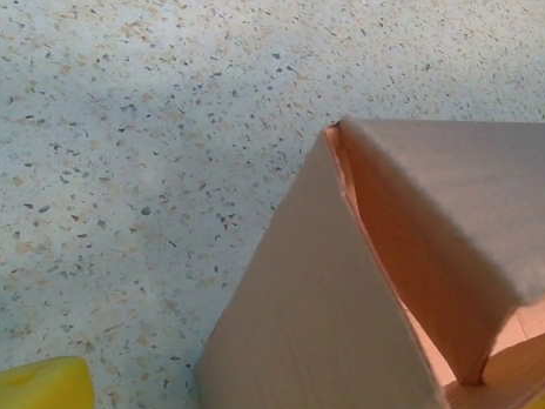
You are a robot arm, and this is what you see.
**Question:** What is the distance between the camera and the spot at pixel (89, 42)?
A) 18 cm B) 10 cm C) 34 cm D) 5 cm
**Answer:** A)

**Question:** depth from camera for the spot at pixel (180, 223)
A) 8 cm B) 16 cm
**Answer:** B)

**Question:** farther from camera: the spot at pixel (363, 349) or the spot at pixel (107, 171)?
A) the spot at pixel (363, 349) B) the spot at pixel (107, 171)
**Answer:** B)

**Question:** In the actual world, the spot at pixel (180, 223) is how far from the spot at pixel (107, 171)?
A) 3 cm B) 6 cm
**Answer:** A)

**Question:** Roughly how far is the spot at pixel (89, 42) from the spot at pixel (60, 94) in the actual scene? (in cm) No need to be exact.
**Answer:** 3 cm

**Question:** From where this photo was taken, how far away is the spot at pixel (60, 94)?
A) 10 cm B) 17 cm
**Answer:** B)

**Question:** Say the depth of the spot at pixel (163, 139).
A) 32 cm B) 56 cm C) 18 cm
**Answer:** C)

